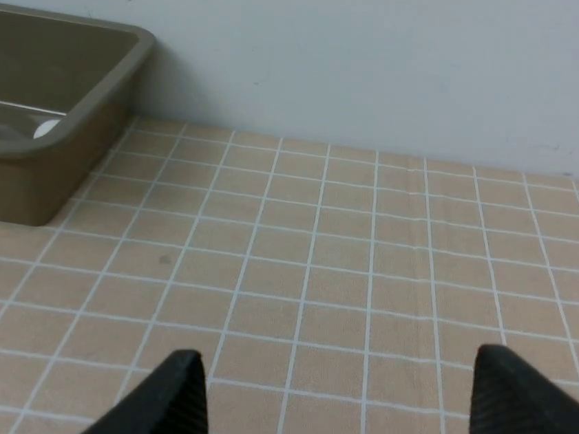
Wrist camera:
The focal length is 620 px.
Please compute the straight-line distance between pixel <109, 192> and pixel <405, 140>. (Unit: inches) approx. 10.9 in
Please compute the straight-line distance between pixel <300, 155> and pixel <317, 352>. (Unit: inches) approx. 9.7 in
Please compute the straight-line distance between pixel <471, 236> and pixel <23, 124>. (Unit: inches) approx. 16.6 in
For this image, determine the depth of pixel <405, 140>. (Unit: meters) approx. 0.603 m
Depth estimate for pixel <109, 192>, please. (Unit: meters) approx. 0.524 m
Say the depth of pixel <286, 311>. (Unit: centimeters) approx. 42.8 cm
